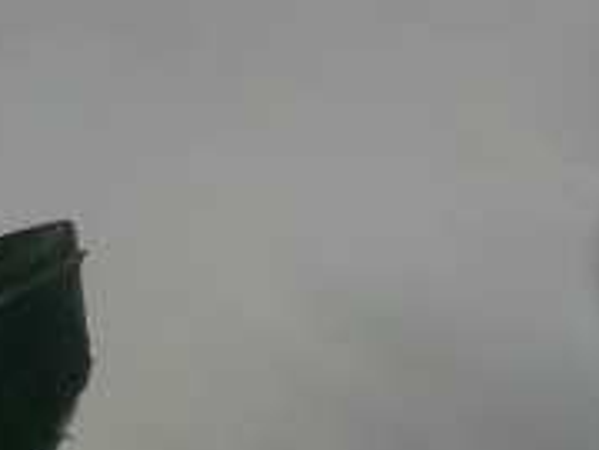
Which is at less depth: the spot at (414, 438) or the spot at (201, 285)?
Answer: the spot at (414, 438)
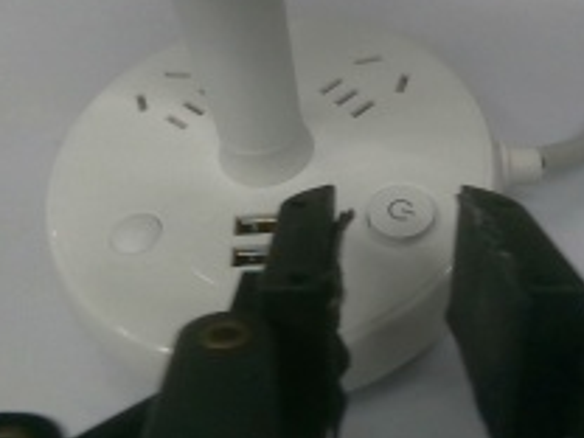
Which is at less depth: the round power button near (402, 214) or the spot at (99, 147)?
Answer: the round power button near (402, 214)
